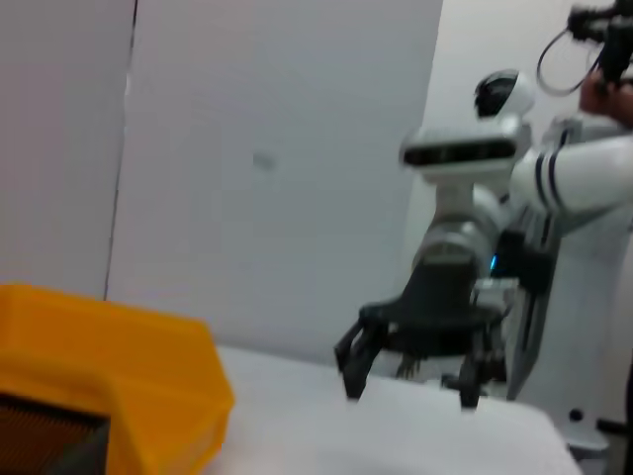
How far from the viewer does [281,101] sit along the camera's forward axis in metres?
0.813

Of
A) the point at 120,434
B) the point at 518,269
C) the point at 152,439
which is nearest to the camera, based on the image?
the point at 120,434

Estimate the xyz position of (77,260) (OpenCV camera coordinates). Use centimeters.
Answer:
(-31.6, 2.8, 82.5)

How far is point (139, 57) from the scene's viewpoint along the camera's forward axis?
0.821m

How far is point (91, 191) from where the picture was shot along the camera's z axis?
0.818 metres

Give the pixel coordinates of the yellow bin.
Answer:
(119, 387)

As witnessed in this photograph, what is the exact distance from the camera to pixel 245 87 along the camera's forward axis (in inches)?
32.10

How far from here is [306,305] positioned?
0.832 meters

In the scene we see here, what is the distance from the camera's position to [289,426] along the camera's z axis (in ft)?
2.007

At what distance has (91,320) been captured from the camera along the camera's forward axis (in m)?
0.507

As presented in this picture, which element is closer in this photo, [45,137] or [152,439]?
[152,439]

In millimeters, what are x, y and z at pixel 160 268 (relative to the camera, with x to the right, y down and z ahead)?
(-209, 40, 844)

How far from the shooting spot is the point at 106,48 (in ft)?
2.603

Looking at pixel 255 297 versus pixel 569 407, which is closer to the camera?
pixel 255 297

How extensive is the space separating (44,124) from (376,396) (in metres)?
0.515

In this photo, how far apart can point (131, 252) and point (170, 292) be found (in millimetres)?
78

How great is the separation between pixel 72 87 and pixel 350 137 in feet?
1.169

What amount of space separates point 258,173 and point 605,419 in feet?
7.784
